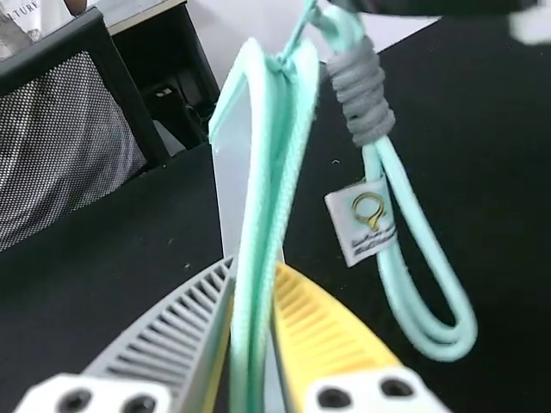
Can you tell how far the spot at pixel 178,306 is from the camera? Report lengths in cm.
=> 10.2 cm.
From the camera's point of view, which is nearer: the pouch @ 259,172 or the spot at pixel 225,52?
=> The pouch @ 259,172 is closest.
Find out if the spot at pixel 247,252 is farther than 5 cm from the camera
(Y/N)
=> Y
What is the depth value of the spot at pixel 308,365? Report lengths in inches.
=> It's 3.5 in away.
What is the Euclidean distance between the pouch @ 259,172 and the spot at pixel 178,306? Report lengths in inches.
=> Straight line: 1.7 in.
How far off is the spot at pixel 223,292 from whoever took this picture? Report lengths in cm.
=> That's 10.9 cm.
